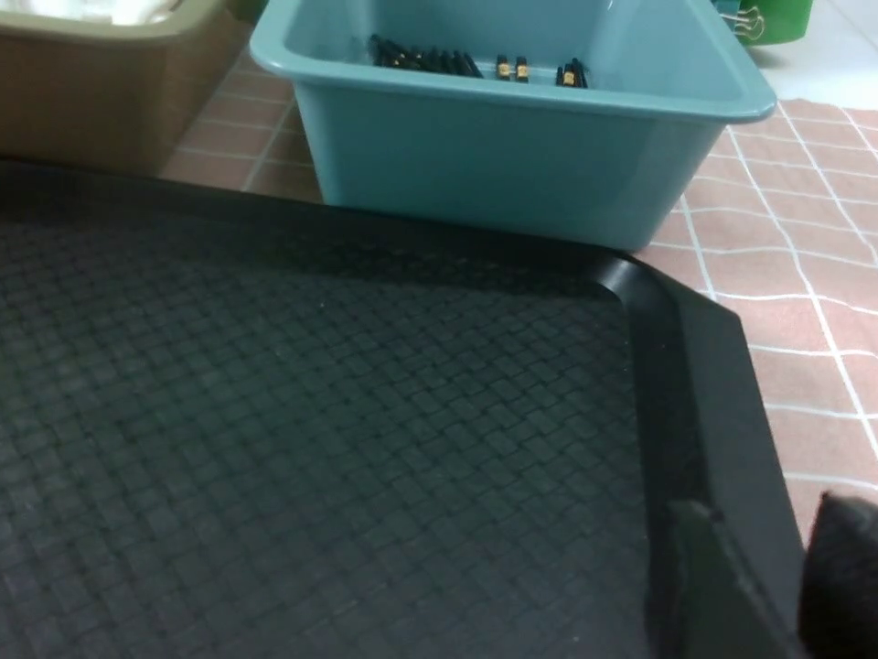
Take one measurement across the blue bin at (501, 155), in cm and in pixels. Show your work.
Physical span: about 18.5 cm
Opposite edges: (304, 126), (725, 126)
Span in the image = 725 - 304 = 421 px
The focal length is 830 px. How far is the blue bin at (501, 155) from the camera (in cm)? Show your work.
Depth = focal length * physical span / span in the image = 830 * 18.5 / 421 = 36.5 cm
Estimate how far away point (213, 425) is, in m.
0.294
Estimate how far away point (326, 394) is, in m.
0.312
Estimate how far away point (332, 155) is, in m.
0.382
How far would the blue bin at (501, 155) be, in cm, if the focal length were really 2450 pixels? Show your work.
Depth = focal length * physical span / span in the image = 2450 * 18.5 / 421 = 107.7 cm
